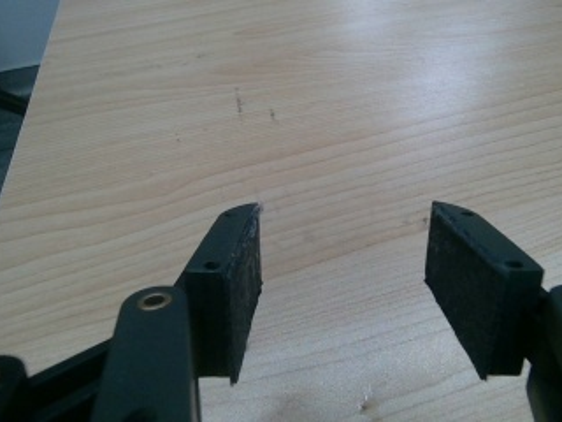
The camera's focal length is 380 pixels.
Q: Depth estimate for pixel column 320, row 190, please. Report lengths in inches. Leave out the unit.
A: 8.3
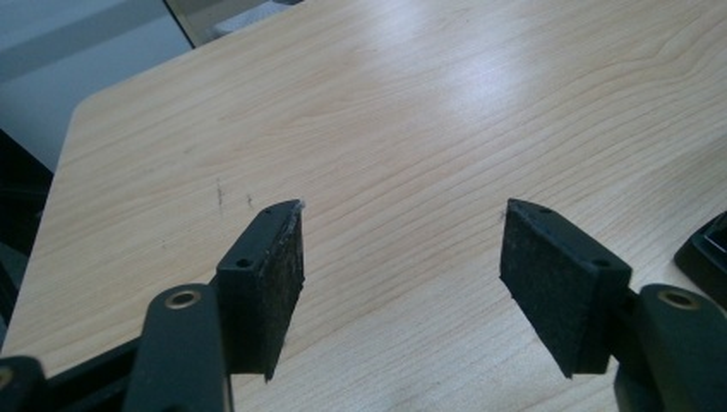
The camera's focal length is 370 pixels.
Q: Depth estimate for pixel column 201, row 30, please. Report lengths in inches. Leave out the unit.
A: 50.8
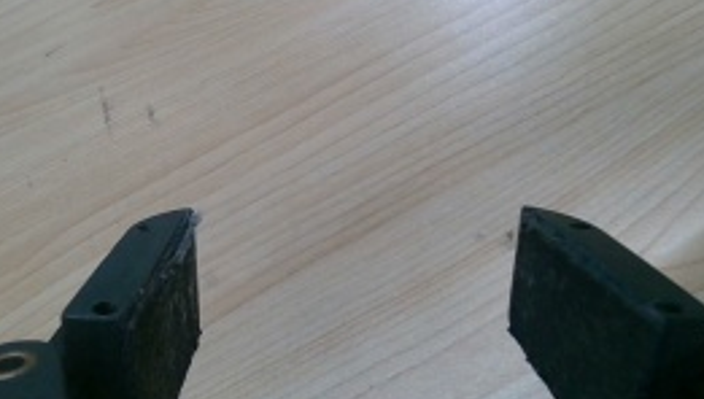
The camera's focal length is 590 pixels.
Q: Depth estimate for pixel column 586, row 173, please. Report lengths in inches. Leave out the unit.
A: 7.9
